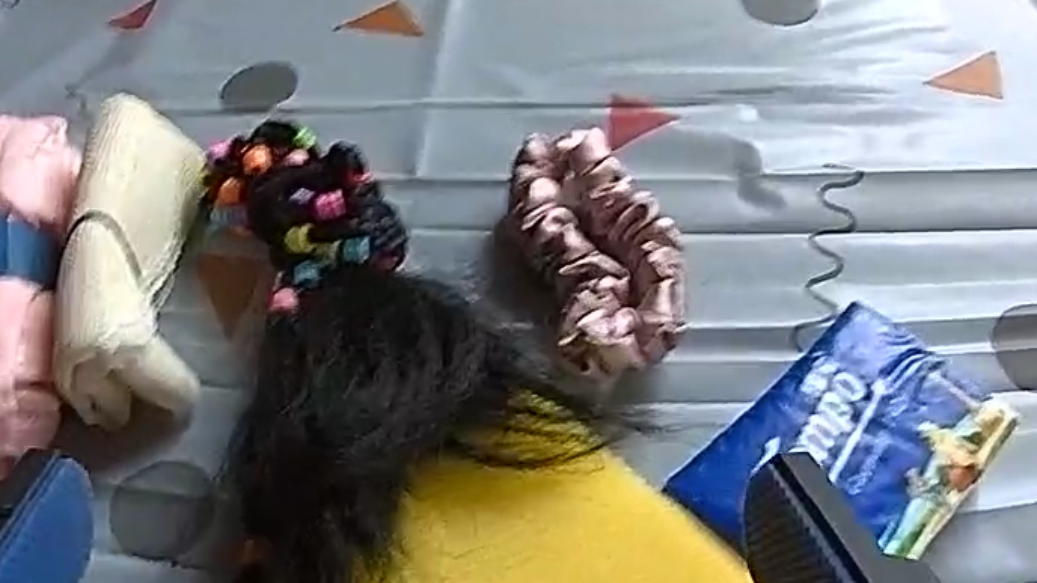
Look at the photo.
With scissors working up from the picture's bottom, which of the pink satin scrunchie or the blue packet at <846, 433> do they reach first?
the blue packet
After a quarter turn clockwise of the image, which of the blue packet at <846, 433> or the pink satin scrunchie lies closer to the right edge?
the pink satin scrunchie
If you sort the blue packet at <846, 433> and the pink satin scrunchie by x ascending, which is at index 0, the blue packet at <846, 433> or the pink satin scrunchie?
the pink satin scrunchie
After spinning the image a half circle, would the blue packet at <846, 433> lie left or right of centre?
left
